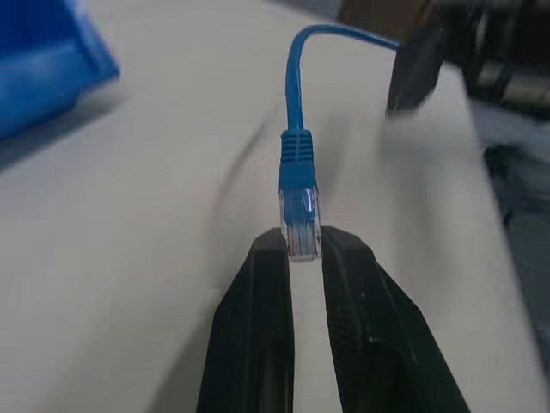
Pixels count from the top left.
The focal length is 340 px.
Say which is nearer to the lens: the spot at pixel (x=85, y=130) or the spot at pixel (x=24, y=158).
spot at pixel (x=24, y=158)
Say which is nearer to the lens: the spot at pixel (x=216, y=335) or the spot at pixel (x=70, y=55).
spot at pixel (x=216, y=335)
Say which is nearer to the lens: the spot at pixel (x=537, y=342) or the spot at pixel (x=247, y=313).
spot at pixel (x=247, y=313)
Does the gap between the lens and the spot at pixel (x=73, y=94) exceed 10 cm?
Yep
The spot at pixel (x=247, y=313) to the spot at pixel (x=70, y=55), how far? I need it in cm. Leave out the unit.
18.8
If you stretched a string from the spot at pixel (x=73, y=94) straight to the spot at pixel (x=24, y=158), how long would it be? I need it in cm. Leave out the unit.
4.2
